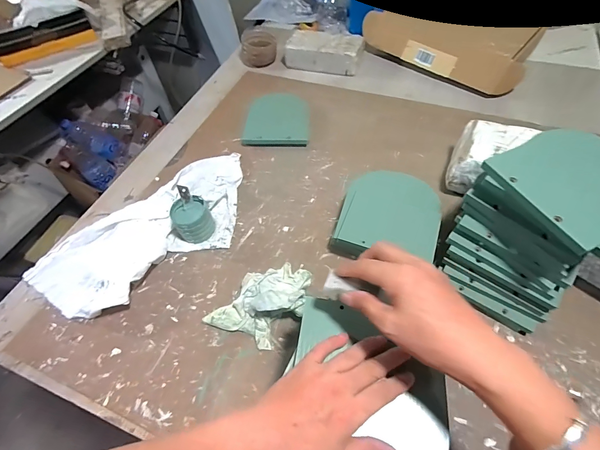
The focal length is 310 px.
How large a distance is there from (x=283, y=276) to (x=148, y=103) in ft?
5.685

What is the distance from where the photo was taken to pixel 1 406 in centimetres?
127.7

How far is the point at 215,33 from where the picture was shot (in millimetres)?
1380

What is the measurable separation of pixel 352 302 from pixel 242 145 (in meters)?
0.549

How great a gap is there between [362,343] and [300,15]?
1186 mm

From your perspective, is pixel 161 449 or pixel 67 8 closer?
pixel 161 449

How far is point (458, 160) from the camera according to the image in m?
0.564

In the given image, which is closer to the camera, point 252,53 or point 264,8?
point 252,53

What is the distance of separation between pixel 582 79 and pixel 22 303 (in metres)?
1.382

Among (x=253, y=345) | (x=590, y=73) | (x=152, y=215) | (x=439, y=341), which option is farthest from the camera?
(x=590, y=73)

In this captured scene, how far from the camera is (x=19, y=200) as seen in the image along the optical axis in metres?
1.331

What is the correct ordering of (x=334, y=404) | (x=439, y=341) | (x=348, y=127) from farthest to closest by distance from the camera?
(x=348, y=127)
(x=334, y=404)
(x=439, y=341)

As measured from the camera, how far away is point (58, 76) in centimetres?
102.4

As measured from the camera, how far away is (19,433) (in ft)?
4.189

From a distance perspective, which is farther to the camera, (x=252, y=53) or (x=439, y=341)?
(x=252, y=53)

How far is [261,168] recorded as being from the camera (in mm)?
690

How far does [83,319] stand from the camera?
0.506m

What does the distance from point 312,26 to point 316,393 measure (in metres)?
1.138

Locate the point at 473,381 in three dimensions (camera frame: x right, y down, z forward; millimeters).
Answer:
(122, 110, 219)

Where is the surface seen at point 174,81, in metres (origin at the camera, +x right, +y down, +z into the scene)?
(-0.669, -0.765, 1.663)

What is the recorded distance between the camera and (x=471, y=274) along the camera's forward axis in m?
0.476

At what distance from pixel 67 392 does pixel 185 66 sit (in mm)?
1634

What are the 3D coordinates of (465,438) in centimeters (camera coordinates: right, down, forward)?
(21.1, 27.3, 39.8)
